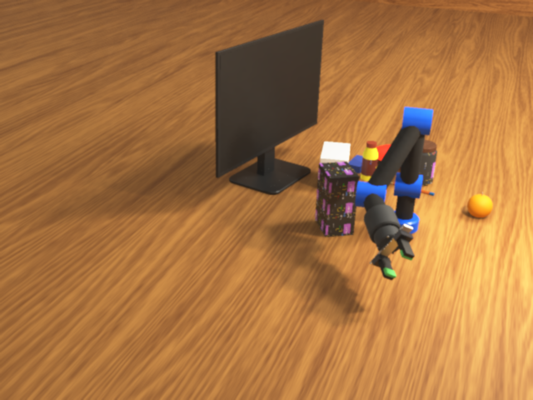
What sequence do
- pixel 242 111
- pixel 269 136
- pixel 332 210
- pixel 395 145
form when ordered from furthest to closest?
pixel 269 136
pixel 242 111
pixel 332 210
pixel 395 145

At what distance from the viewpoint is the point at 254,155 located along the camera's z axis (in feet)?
6.031

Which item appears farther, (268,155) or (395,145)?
(268,155)

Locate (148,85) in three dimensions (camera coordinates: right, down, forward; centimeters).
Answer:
(-49.3, -47.9, 276.1)

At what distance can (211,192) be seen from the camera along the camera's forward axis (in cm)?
184.5

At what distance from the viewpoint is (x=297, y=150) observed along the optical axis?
2.152m

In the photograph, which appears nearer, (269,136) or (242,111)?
(242,111)

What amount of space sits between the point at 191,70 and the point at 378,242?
6.042 ft

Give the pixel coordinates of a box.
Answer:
(336,198)

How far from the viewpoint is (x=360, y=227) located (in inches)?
66.34

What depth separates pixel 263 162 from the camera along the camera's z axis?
1918 millimetres

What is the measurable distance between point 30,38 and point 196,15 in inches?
43.73

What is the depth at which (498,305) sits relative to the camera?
1.393m

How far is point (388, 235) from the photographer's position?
1.370 m

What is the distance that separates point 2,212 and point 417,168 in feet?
3.463

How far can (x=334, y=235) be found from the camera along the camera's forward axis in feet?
5.376

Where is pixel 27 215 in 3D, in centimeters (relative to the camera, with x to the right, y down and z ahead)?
(-61.2, 4.0, 169.2)

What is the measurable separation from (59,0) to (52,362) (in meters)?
3.841
